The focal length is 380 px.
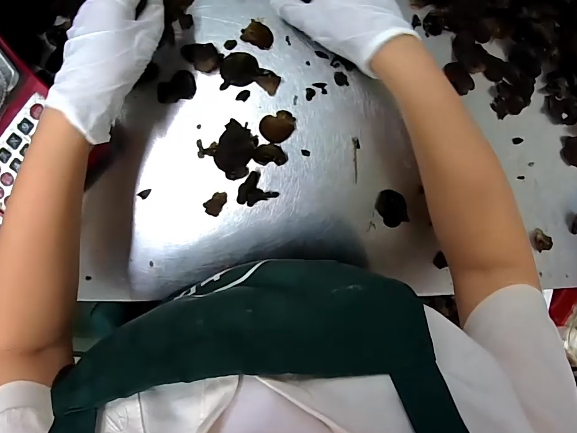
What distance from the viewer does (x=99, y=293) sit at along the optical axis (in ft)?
1.254

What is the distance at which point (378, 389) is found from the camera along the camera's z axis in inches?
7.66

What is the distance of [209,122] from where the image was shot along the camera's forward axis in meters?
0.357

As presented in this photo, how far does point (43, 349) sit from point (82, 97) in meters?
0.199

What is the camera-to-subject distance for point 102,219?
37.0 cm

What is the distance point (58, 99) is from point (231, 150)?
0.173 m

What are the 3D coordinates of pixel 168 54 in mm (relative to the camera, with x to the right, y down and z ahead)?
(-114, -165, 344)

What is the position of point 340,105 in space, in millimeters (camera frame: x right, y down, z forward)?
(52, -109, 362)

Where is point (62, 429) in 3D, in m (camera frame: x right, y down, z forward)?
(-0.126, 0.117, 0.162)

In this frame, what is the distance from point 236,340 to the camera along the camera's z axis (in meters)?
0.212

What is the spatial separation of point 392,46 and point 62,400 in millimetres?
338

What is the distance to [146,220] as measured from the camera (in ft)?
1.212

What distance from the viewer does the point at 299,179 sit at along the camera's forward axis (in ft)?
1.224

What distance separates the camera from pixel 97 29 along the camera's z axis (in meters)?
0.225

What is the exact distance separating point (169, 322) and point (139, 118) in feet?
0.715

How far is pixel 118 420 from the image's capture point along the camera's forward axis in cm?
17.6
